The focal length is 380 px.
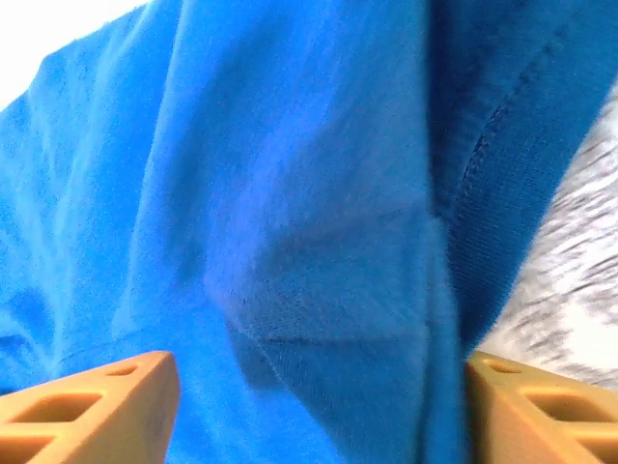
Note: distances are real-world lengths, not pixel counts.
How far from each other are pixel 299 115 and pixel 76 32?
0.120 metres

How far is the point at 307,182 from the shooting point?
0.077 meters

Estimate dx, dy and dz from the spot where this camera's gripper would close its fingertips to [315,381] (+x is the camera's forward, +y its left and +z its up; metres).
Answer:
(-0.010, -0.001, 0.001)

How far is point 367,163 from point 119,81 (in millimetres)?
82

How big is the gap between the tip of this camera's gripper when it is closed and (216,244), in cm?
4.0

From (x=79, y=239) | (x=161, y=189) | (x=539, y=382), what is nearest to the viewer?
(x=539, y=382)

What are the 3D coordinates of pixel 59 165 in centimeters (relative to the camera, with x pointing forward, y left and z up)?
(14.7, 9.7, 2.5)

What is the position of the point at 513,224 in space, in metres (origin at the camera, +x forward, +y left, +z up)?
(0.078, -0.042, 0.001)

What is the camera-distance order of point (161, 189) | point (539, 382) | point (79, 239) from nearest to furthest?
point (539, 382), point (161, 189), point (79, 239)

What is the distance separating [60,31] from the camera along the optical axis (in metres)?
0.148

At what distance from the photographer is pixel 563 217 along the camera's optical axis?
0.077 metres

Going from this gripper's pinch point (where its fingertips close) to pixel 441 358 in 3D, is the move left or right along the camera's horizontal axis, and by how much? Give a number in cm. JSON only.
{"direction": "right", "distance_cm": 2.7}

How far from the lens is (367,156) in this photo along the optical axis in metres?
0.073

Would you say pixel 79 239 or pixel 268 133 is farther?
pixel 79 239

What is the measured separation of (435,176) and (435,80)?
0.018 metres

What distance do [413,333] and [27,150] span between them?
0.174m

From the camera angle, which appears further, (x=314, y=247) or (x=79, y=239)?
(x=79, y=239)

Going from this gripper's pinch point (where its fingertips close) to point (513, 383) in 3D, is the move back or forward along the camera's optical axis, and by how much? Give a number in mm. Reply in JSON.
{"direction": "back", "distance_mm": 20}

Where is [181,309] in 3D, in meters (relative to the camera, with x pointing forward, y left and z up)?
(0.112, 0.038, -0.023)

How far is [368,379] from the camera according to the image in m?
0.081

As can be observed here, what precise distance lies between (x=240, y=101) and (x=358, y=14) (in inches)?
1.23

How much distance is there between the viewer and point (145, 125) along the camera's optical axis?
111 millimetres

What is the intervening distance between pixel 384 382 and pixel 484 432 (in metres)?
0.022

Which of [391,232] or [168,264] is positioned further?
[168,264]

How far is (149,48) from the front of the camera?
103mm

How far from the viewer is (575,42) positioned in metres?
0.068

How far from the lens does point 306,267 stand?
0.267 ft
